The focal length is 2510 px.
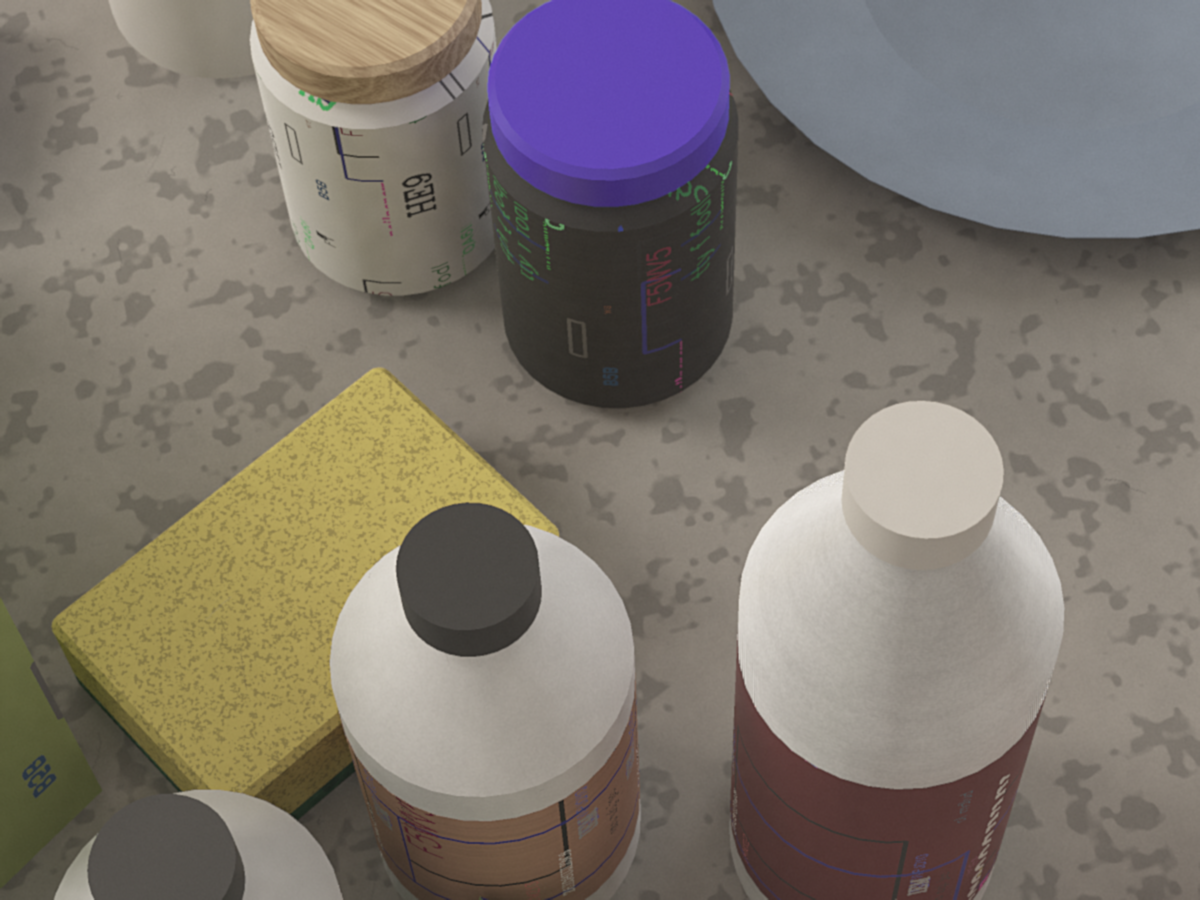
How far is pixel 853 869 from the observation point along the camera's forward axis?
570mm

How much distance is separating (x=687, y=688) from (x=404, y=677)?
0.466ft

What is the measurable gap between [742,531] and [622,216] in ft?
0.350

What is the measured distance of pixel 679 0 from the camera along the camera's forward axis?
779 millimetres

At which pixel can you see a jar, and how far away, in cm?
[613, 197], 61.7 cm

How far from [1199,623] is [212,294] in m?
0.294

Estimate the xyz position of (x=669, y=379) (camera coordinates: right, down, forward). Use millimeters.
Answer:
(19, -19, 692)

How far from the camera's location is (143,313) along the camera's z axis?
72.7 cm

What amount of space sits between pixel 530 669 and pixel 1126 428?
23.6 centimetres

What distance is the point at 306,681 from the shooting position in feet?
2.065

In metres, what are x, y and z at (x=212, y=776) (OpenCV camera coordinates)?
(-0.095, 0.080, 0.617)

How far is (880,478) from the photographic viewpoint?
0.476 meters

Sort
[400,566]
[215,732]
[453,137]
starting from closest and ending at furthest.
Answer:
1. [400,566]
2. [215,732]
3. [453,137]

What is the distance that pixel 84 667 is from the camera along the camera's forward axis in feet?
2.088

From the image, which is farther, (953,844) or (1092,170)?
(1092,170)

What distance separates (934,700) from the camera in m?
0.503

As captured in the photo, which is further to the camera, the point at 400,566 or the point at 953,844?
the point at 953,844

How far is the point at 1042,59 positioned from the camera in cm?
75.9
